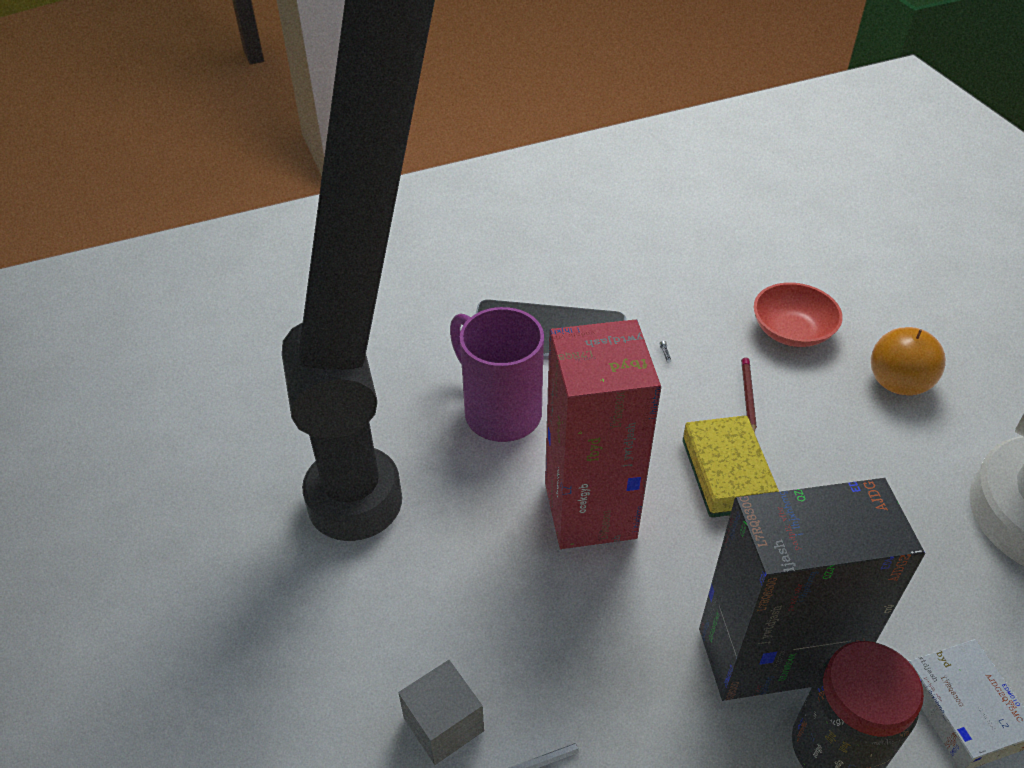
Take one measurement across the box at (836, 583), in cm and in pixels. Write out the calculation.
Actual span ≈ 15.2 cm
Opposite edges: (706, 602), (914, 572)
Span in the image = sqrt((914 - 706)^2 + (602 - 572)^2) = 210 px
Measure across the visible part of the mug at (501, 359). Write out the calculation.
Actual span ≈ 12.1 cm
Opposite edges: (492, 308), (516, 439)
Span in the image = sqrt((516 - 492)^2 + (439 - 308)^2) = 133 px
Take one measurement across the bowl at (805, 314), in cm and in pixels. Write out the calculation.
Actual span ≈ 8.5 cm
Opposite edges: (755, 314), (842, 314)
Span in the image = 842 - 755 = 87 px
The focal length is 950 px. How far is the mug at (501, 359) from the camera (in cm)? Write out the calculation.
Distance = focal length * actual span / span in the image = 950 * 12.1 / 133 = 86.4 cm
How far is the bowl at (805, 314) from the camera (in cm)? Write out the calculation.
Distance = focal length * actual span / span in the image = 950 * 8.5 / 87 = 92.8 cm
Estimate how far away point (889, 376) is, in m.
0.882
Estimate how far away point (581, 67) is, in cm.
283.6
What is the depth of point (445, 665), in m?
0.678
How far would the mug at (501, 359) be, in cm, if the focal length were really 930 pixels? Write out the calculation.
Distance = focal length * actual span / span in the image = 930 * 12.1 / 133 = 84.6 cm
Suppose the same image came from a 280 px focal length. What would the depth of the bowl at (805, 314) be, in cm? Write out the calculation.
Distance = focal length * actual span / span in the image = 280 * 8.5 / 87 = 27.4 cm
